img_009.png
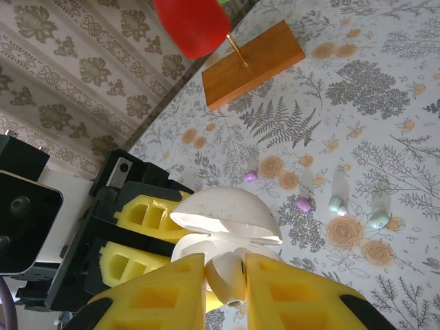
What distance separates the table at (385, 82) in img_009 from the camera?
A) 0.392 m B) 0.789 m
A) 0.392 m
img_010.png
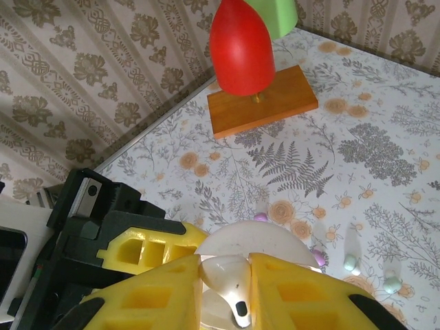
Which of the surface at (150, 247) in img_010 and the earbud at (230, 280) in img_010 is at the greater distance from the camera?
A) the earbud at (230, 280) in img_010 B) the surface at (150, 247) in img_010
B) the surface at (150, 247) in img_010
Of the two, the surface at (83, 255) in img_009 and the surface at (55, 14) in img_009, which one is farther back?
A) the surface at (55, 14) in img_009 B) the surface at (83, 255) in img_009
A) the surface at (55, 14) in img_009
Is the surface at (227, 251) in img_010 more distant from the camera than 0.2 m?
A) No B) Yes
A) No
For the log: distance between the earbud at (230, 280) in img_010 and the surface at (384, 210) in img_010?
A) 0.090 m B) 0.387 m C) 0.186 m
B) 0.387 m
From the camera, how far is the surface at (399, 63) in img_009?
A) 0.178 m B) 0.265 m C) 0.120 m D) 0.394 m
D) 0.394 m
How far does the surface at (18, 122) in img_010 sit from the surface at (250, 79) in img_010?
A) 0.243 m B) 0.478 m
B) 0.478 m
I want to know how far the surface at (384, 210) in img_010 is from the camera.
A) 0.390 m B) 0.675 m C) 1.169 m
A) 0.390 m
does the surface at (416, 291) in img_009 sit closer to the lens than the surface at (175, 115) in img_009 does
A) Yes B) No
A) Yes
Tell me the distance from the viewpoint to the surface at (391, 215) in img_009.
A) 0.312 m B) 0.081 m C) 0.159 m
A) 0.312 m
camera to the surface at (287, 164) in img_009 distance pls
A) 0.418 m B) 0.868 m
A) 0.418 m
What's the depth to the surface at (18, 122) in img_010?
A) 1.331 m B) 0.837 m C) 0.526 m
C) 0.526 m
